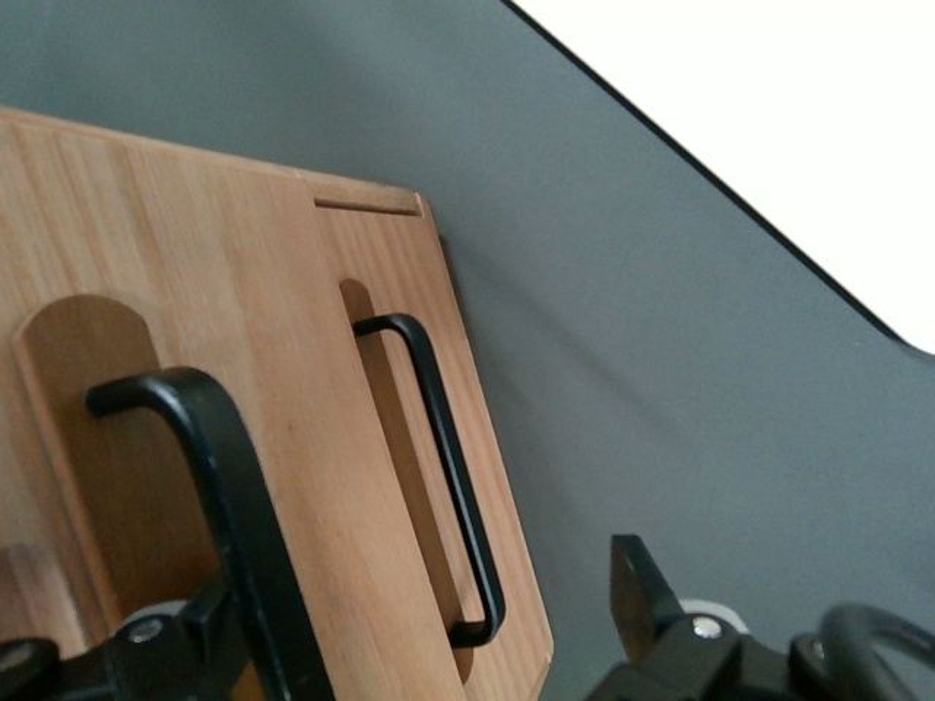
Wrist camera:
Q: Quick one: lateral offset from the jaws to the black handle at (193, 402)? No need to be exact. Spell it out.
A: Five centimetres to the left.
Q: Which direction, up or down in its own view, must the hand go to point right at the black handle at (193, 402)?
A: Up.
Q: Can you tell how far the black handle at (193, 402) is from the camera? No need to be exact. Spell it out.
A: Twelve centimetres.
